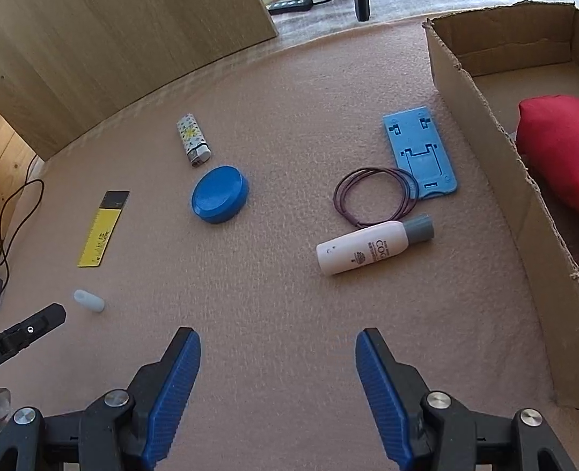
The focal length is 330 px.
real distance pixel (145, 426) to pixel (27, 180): 0.772 m.
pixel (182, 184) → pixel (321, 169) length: 0.141 m.
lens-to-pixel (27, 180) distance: 0.569 m.
